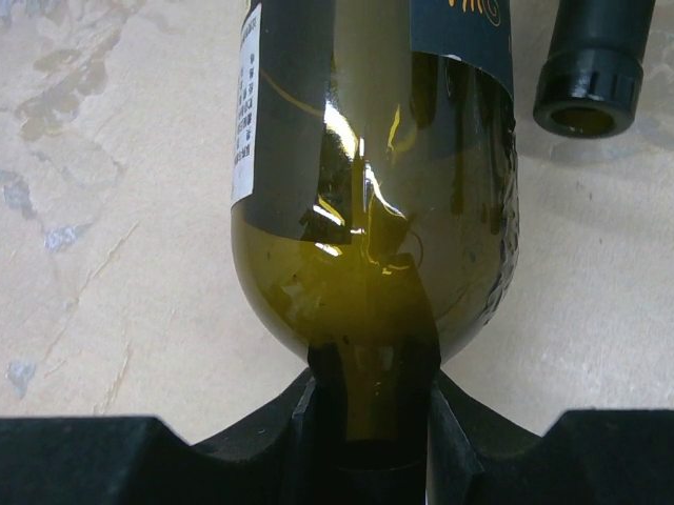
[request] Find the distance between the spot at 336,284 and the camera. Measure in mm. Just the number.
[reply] 94
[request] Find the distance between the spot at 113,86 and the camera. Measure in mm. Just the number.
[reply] 244
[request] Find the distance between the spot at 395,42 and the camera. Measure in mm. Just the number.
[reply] 91
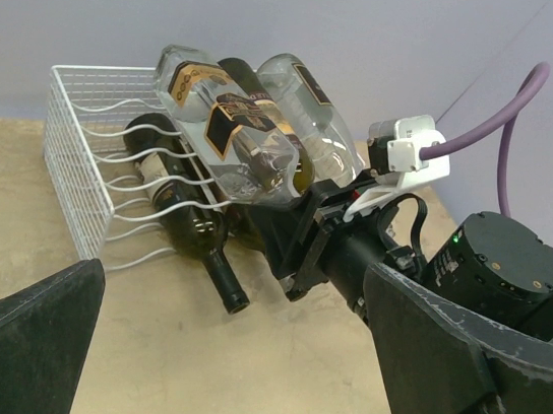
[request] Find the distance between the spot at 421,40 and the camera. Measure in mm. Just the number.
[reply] 779
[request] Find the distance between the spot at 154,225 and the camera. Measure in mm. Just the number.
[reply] 576
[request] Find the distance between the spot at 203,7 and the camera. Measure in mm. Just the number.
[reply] 571
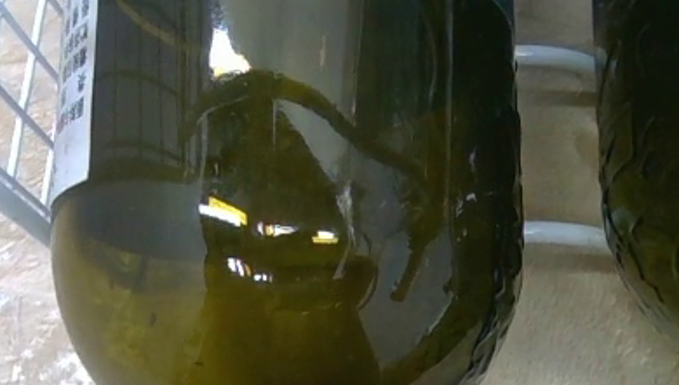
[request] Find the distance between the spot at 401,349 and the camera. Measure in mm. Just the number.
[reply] 99
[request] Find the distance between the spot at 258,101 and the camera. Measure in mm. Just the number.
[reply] 96
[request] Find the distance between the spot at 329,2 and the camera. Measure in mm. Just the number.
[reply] 100
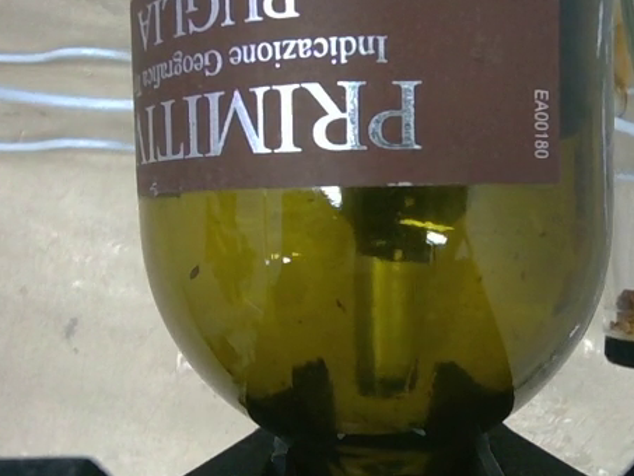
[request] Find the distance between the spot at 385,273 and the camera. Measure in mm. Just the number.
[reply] 70
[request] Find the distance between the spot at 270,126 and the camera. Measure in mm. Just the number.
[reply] 66
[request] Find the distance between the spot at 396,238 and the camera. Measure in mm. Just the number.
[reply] 68
